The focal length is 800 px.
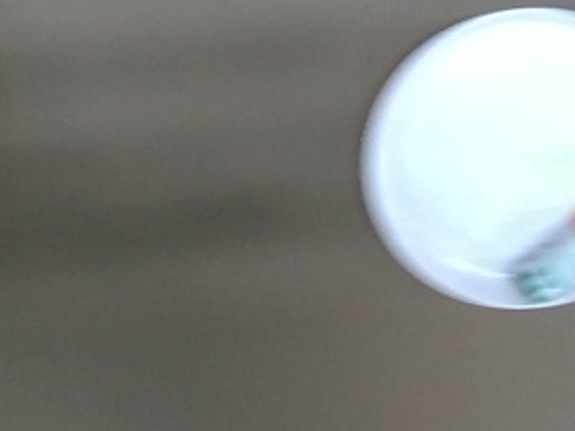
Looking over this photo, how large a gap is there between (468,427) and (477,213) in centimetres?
15.5

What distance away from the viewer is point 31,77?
0.51m

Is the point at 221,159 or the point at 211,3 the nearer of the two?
the point at 211,3

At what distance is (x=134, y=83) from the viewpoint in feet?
1.64

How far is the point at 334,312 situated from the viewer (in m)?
0.53

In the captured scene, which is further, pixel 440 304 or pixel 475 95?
pixel 440 304

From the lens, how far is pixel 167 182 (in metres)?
0.52

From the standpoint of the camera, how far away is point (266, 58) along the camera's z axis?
0.48 meters

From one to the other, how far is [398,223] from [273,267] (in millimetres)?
90

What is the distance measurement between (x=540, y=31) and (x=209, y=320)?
0.928ft

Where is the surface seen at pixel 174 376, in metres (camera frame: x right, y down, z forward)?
(-0.077, 0.110, 0.564)

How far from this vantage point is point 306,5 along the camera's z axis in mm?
469

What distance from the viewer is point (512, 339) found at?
51.9 centimetres

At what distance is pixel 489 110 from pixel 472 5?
0.207 feet

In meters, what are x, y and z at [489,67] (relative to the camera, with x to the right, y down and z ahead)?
(0.119, -0.088, 0.461)

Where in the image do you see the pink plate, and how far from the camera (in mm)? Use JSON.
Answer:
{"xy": [491, 118], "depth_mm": 471}

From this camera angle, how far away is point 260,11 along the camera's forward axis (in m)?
0.47

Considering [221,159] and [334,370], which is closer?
[221,159]
